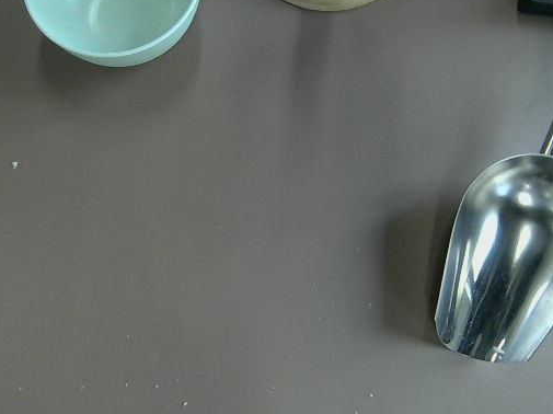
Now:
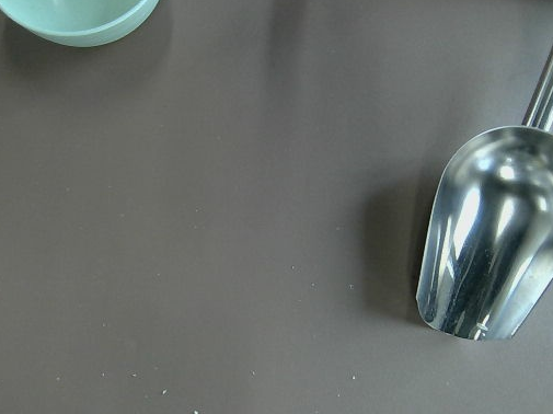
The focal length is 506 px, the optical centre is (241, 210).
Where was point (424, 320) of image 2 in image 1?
[441, 341]
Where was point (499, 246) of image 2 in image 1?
[516, 271]
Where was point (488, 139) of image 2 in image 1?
[507, 166]
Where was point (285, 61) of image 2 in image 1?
[309, 85]
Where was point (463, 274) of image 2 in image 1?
[481, 297]
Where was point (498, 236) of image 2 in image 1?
[516, 260]
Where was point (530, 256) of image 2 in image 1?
[547, 281]
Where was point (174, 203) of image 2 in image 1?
[199, 219]
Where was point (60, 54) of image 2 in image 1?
[93, 72]
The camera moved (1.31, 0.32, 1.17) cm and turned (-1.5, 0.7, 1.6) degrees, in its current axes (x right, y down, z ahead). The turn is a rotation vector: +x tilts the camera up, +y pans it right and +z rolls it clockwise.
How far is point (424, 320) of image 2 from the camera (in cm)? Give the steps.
Match in image 1: (441, 341)
Lens distortion: small
Corrected for the turn = (441, 341) rotated by (1.5, -0.7, -1.6) degrees = (436, 321)
Disparity in x = 436 - 424 = 12 px
Pixels from centre = 436 - 241 = 195 px
Depth = (focal length · move right - pixels from centre · move ahead) / disparity = (506 · 1.31 - 195 · 1.17) / 12 = (662.86 - 228.15) / 12 = 434.71 / 12 = 36.2 cm
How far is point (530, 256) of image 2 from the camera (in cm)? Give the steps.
Match in image 1: (547, 281)
Lens distortion: small
Corrected for the turn = (547, 281) rotated by (1.5, -0.7, -1.6) degrees = (539, 259)
Disparity in x = 539 - 530 = 9 px, too small to triangulate
Estimated depth ≈ 33.2 cm
